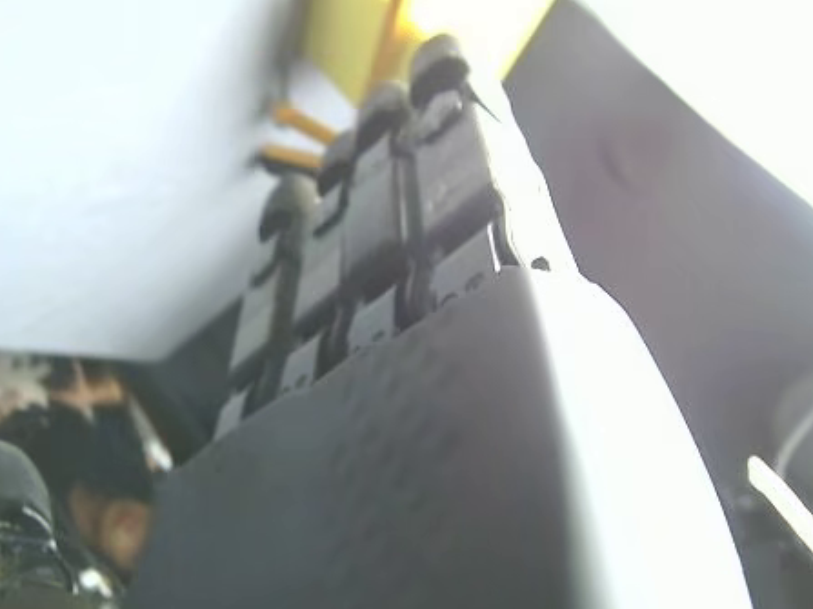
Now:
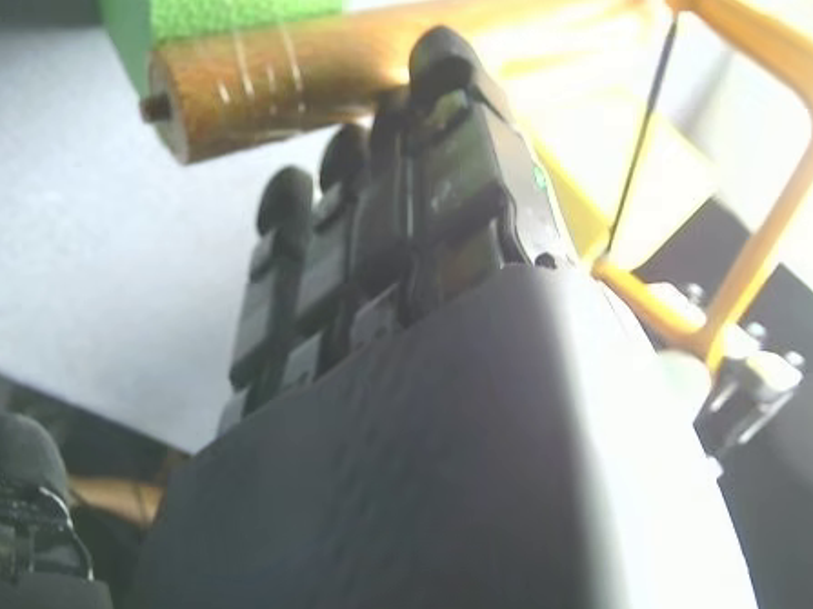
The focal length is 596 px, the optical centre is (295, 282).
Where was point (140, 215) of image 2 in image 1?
out of view
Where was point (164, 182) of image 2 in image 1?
out of view
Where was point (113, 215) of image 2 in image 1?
out of view
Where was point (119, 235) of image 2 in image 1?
out of view
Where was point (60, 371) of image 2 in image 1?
out of view
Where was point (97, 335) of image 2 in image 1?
out of view
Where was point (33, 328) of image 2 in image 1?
out of view
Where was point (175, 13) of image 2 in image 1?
out of view
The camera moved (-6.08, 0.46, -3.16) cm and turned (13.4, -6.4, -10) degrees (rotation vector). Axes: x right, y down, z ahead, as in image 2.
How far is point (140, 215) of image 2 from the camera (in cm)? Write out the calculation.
Match in image 1: out of view, so can't triangulate
Depth: about 30.8 cm
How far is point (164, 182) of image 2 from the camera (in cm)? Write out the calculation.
Match in image 1: out of view, so can't triangulate
Depth: about 29.6 cm
